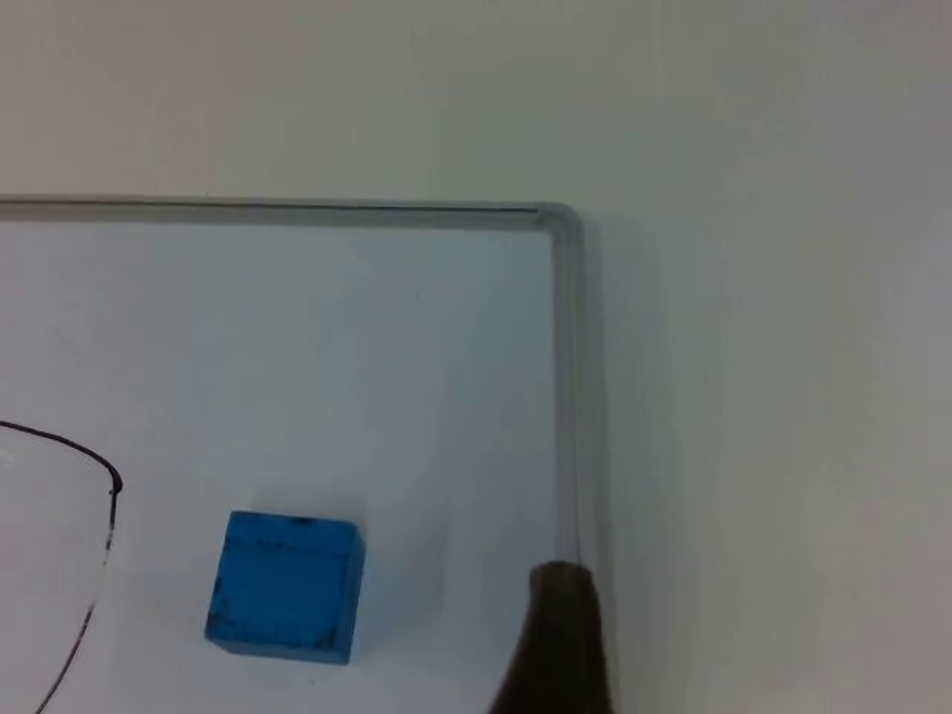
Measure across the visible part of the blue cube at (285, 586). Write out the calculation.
True size ~ 5.3 cm
Edges: (277, 656), (293, 517)
Apparent size = sqrt((293 - 277)**2 + (656 - 517)**2) = 140 px
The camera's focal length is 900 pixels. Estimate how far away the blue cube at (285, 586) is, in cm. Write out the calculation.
Distance from the camera = focal length * true size / apparent size = 900 * 5.3 / 140 = 34.1 cm
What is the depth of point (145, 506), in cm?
41.6
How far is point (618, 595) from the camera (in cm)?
40.1
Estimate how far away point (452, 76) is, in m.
0.529
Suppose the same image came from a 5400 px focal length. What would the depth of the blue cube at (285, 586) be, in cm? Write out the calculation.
Distance from the camera = focal length * true size / apparent size = 5400 * 5.3 / 140 = 204.4 cm
